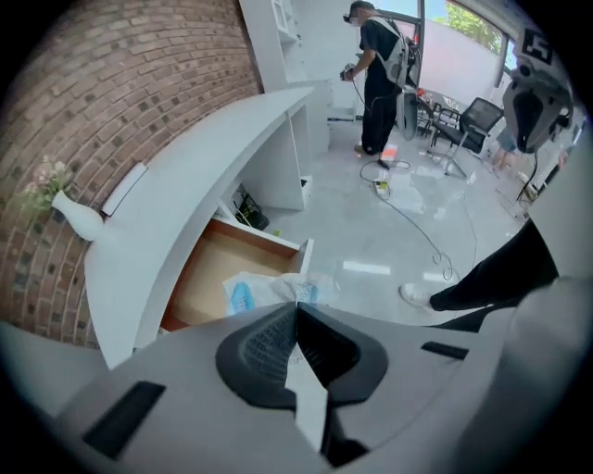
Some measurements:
Query: Which sits in front relative to the camera, the surface at [374, 253] or the surface at [361, 166]?
A. the surface at [374, 253] B. the surface at [361, 166]
Result: A
Query: Which sits in front relative to the camera, the surface at [419, 204] or the surface at [209, 157]?
A. the surface at [209, 157] B. the surface at [419, 204]
Result: A
Query: Which sits in front relative to the camera, the surface at [278, 191] or the surface at [192, 196]?
A. the surface at [192, 196] B. the surface at [278, 191]
Result: A
Query: Distance of the surface at [386, 192] from the lens?
A. 734mm B. 1146mm
Result: B
Query: Taking depth into account, what's the distance between the surface at [192, 196] and the surface at [419, 204]?
A. 892mm B. 2697mm C. 1551mm D. 513mm
Result: C
Query: How much distance lies between the surface at [209, 157] and the surface at [361, 166], point to point?
A. 769mm B. 1498mm C. 395mm D. 203mm
Result: B
